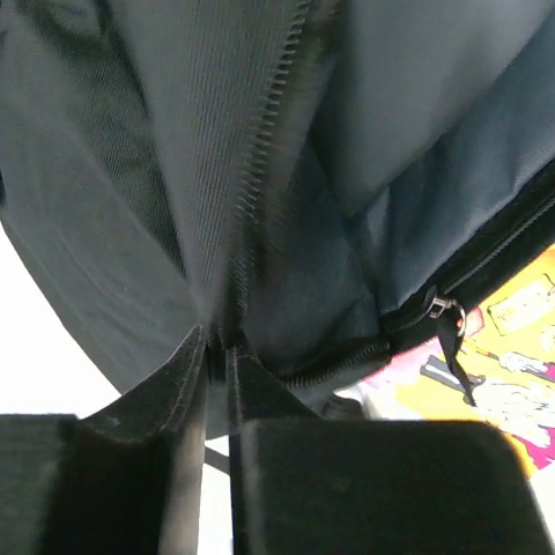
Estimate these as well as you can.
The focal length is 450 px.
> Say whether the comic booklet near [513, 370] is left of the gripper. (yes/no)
no
